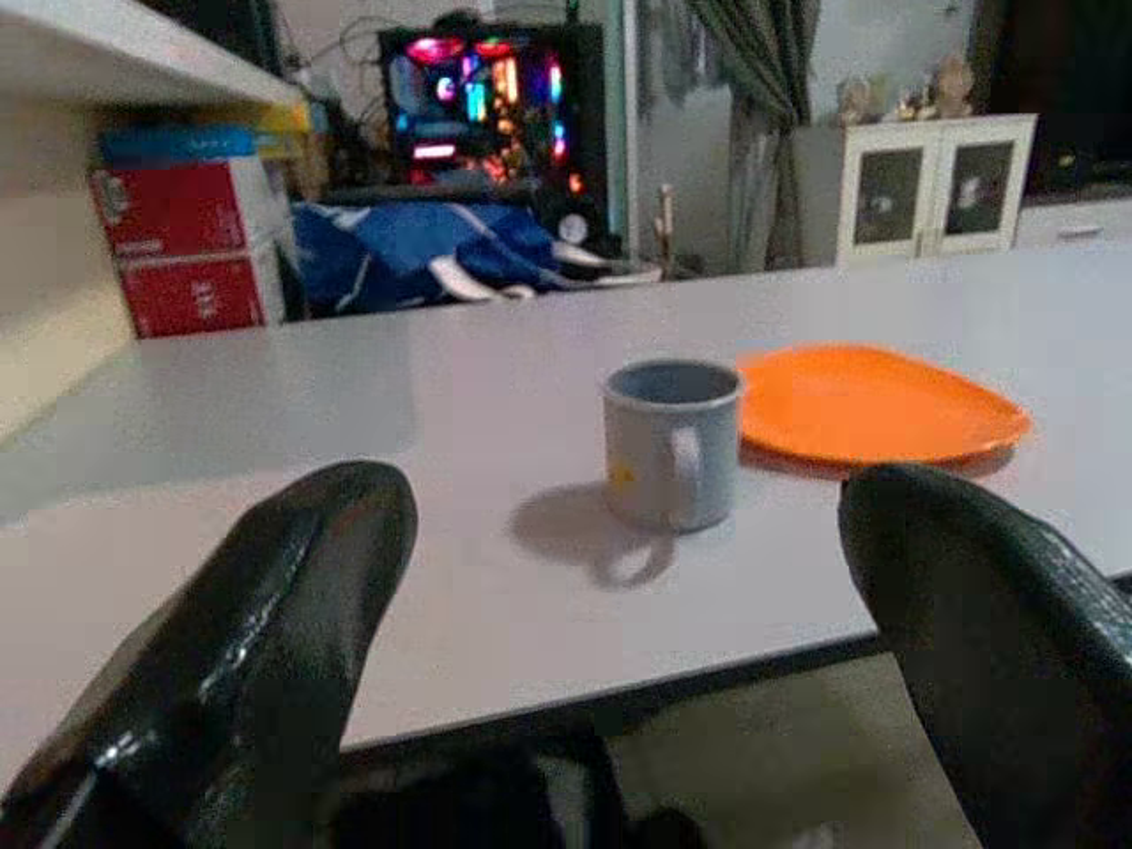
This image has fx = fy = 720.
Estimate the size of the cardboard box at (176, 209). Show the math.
Real size ≈ 23.2 cm
Opposite edges: (102, 216), (283, 200)
Size in the image = √((283 − 102)² + (216 − 200)²) = 182 px
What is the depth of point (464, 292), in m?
0.98
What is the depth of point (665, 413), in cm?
36.3
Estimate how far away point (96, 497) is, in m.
0.48
